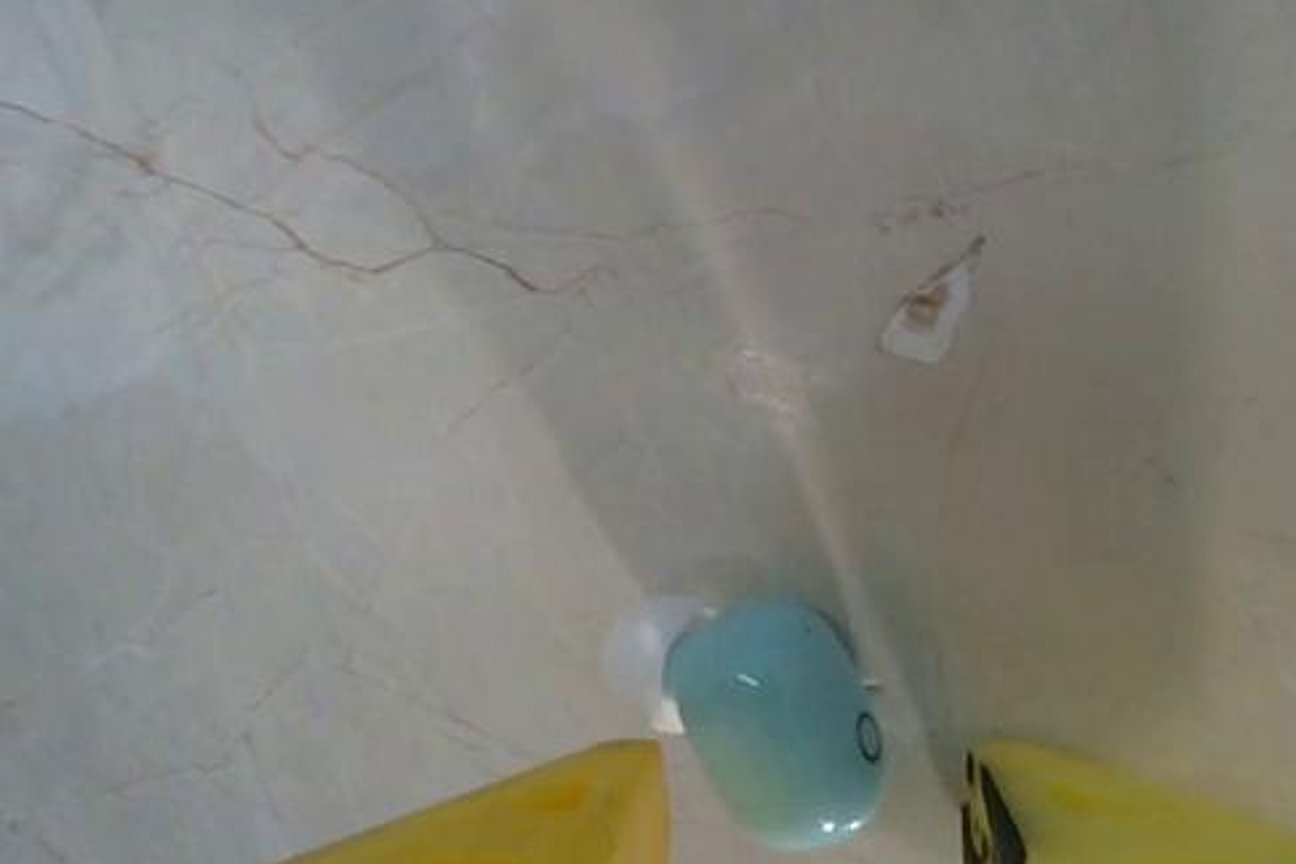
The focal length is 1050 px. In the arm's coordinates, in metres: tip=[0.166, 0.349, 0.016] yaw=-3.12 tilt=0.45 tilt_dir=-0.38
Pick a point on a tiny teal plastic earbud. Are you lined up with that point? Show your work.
Tiny teal plastic earbud: at (766, 684)
Spot straight below the gripper: (815, 796)
Offset right in the picture ~ -0.004 m
Offset up in the picture ~ 0.012 m
Picture right, in the arm's axes = (cos(yaw), sin(yaw)) = (cos(-3.12), sin(-3.12)) = (-1.000, -0.022)
Picture up, in the arm's axes = (-sin(yaw), cos(yaw)) = (0.022, -1.000)
Move = offset right * picture right + offset up * picture up = -0.004 * (-1.000, -0.022) + 0.012 * (0.022, -1.000) = (0.004, -0.012) m
Target = tip + move = (0.166, 0.349) + (0.004, -0.012) = (0.170, 0.337) m
Distance to move = sqrt(0.004**2 + (-0.012)**2) = 0.013 m
Lined up (within 0.02 m)? 0.013 < 0.02, so yes
